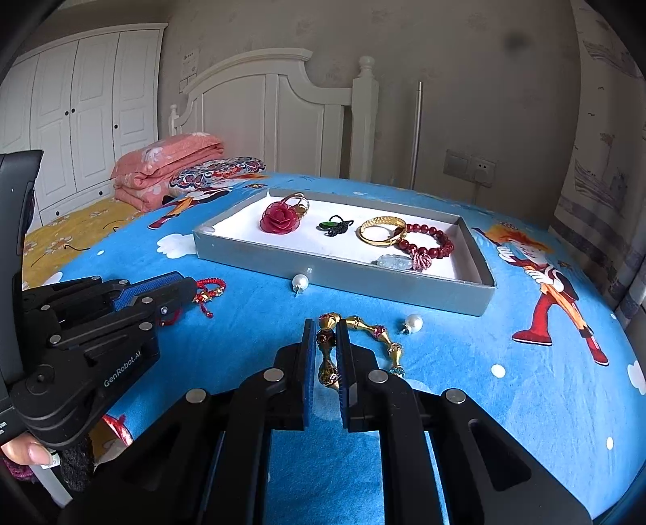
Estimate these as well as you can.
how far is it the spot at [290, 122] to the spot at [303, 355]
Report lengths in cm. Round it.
Approximately 105 cm
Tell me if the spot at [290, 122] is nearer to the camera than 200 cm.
Yes
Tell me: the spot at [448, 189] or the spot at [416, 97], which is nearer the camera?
The spot at [416, 97]
